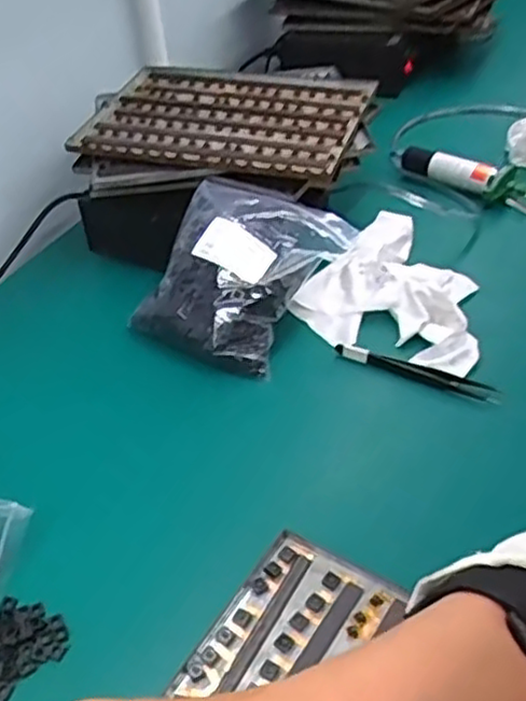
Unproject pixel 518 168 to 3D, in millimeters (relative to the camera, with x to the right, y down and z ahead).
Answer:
(253, -180, 748)

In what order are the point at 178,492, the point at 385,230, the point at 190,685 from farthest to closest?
the point at 385,230, the point at 178,492, the point at 190,685

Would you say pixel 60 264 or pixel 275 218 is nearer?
pixel 275 218

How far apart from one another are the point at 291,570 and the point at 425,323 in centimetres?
23.6

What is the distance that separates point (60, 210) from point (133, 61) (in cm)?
24.1

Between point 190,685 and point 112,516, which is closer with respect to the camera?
point 190,685

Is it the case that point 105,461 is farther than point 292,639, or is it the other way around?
point 105,461

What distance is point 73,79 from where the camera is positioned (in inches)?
33.19

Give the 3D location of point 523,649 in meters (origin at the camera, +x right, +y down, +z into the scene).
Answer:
(0.083, 0.096, 0.231)

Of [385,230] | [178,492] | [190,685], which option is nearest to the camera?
[190,685]

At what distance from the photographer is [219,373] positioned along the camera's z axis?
556 mm

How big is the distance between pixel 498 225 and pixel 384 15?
13.92 inches

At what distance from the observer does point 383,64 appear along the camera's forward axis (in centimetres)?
93.2

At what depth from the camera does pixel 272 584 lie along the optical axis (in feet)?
1.375

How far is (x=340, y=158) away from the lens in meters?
0.634

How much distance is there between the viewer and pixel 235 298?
1.808 ft

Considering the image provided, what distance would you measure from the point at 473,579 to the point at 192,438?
0.342 metres

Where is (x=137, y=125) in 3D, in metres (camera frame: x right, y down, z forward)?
(-0.118, -0.211, 0.689)

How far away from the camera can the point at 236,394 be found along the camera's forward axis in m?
0.558

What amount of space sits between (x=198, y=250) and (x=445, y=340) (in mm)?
201

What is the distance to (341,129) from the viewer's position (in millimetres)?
661

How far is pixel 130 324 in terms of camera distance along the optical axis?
1.981 ft

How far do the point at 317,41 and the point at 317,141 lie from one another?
0.361 metres
